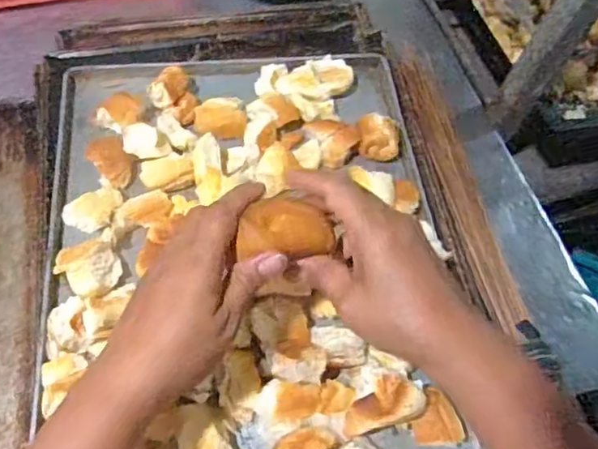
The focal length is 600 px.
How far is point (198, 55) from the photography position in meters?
0.609

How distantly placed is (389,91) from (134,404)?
40.2cm

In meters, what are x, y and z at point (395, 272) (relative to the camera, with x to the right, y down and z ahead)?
(0.052, 0.027, 0.340)

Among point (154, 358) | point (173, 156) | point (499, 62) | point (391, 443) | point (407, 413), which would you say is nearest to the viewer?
point (154, 358)

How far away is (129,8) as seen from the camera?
2.405ft

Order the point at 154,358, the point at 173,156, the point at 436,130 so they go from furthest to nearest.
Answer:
the point at 436,130, the point at 173,156, the point at 154,358

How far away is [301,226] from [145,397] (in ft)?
0.453

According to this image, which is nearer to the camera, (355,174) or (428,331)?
(428,331)

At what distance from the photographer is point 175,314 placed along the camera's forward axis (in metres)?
0.326

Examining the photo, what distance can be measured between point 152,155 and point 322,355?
0.222 m

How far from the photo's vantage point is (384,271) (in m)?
0.341

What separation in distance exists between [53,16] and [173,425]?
540 millimetres

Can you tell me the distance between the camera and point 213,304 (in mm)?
333

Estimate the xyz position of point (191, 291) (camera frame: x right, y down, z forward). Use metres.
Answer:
(-0.061, 0.038, 0.331)

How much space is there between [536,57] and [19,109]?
54.3 cm

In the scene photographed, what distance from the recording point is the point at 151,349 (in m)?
0.319

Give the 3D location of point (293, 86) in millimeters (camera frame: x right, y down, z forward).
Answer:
(-7, -130, 565)

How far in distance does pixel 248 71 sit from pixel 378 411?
13.73 inches

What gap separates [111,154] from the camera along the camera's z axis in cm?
51.2

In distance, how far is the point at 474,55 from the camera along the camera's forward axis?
77.6 cm

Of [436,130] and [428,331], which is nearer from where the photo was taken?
[428,331]

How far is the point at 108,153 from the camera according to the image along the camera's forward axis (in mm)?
511

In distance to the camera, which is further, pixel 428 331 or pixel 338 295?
pixel 338 295
